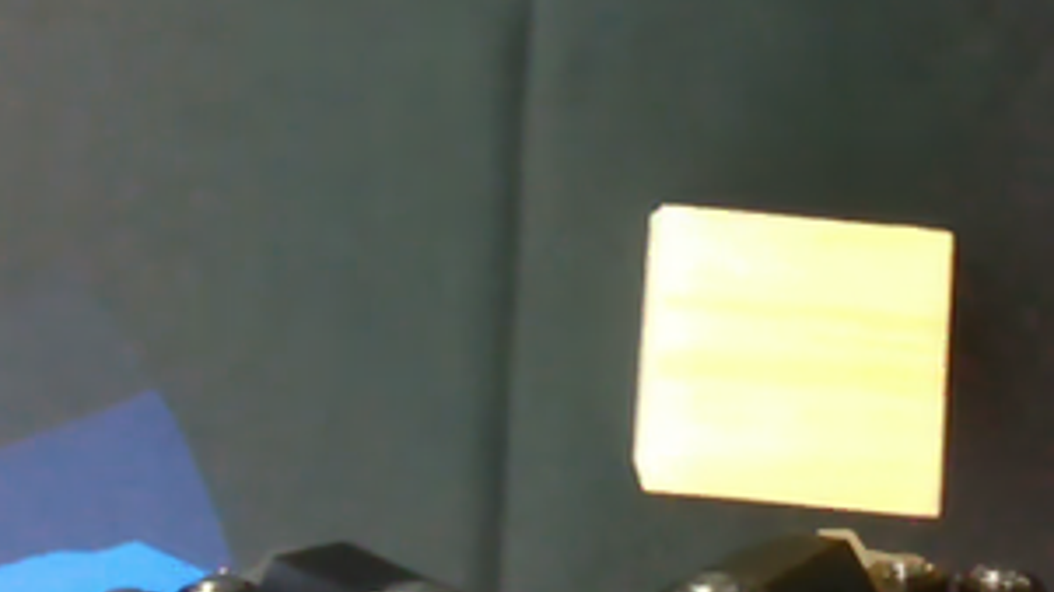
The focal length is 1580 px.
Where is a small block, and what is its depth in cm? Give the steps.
Location: (796, 303)
Endpoints: (643, 348), (946, 374)
Size in pixels = sqrt((946 - 643)^2 + (374 - 348)^2) = 304 px
Actual size ≈ 6.3 cm
Depth = focal length * actual size / size in pixels = 1580 * 6.3 / 304 = 32.7 cm
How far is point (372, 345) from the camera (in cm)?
38.5
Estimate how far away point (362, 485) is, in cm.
38.2
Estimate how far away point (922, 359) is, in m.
0.326
